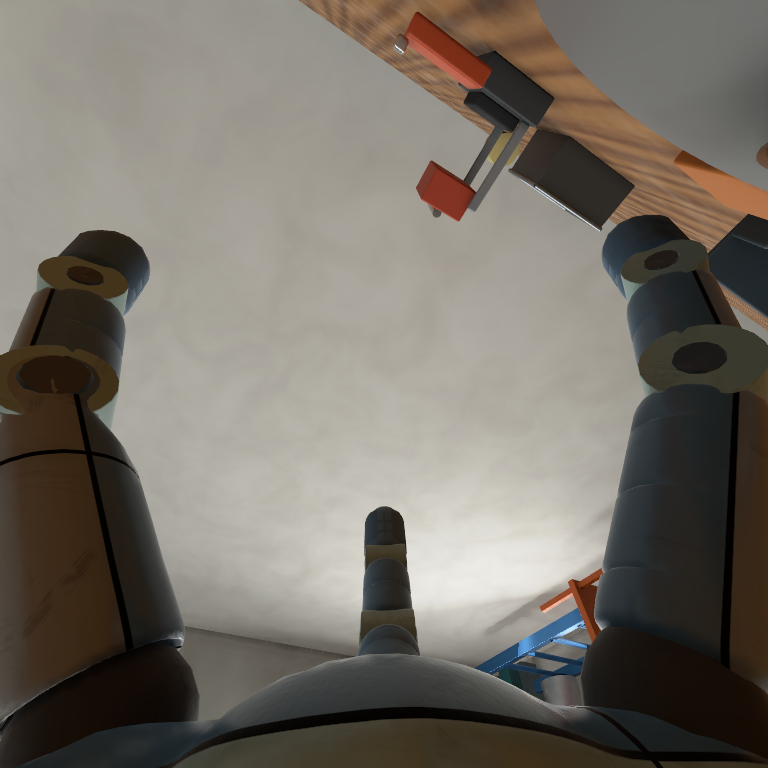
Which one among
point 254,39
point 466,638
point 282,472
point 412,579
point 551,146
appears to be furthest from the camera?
point 466,638

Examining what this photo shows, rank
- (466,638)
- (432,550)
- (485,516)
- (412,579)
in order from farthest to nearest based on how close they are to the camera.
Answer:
(466,638)
(412,579)
(432,550)
(485,516)

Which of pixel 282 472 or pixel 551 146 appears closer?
pixel 551 146

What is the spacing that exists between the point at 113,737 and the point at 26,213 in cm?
209.5

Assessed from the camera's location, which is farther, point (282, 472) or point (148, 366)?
point (282, 472)

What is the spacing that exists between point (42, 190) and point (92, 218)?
170mm

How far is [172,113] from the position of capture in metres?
1.332

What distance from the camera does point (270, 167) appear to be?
143.5cm

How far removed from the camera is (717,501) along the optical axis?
0.051 meters

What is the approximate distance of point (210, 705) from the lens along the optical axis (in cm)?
327.9

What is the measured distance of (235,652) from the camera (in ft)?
11.909

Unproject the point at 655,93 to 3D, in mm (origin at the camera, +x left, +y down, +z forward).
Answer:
(-56, -60, 81)

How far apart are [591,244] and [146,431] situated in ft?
7.814

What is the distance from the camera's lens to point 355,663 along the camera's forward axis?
1.25 inches

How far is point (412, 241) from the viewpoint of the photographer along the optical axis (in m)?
1.607

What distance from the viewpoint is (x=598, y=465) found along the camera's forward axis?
2.449m

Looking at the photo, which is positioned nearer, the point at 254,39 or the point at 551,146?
the point at 551,146

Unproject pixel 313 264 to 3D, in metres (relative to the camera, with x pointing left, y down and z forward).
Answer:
(0.294, -0.498, 1.651)

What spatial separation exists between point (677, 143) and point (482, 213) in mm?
1603

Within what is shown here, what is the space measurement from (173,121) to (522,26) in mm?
1512

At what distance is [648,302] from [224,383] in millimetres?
2102

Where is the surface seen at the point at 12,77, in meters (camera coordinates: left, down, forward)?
(1.187, -0.979, 1.265)

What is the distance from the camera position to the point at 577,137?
45.2 centimetres
